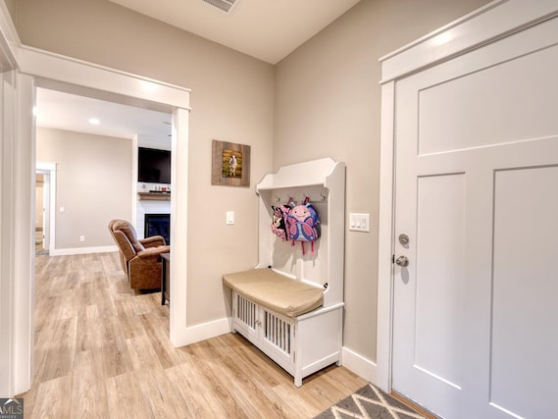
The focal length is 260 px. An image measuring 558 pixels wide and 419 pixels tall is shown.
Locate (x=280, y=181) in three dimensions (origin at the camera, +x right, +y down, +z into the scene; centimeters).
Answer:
(2, -26, 244)

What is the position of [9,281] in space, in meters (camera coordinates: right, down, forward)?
(-1.54, 0.41, 1.46)

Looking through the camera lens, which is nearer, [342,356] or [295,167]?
[342,356]

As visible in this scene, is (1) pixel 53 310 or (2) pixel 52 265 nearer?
(1) pixel 53 310

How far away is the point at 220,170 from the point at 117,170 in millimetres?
5358

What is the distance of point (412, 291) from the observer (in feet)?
5.12

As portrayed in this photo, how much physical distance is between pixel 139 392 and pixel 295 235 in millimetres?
1456

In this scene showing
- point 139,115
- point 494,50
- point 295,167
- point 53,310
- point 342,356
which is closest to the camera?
point 494,50

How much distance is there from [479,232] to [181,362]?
210 centimetres

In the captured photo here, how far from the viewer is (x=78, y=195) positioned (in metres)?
5.96

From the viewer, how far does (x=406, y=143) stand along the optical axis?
1.59 m

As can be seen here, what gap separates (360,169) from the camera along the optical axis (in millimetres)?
1845

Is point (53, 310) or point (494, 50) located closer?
point (494, 50)

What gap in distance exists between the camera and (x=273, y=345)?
1.91 meters

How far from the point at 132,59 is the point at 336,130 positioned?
5.29 ft

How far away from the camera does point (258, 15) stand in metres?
1.97

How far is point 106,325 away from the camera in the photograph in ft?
8.27

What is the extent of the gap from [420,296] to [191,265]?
1.70 m

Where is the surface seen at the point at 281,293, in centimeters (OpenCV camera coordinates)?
(2, 61, 190)

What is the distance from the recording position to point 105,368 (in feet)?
6.02

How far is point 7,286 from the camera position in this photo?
146 centimetres

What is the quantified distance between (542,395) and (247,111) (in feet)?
8.61

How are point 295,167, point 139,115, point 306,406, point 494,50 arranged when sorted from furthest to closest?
point 139,115 → point 295,167 → point 306,406 → point 494,50
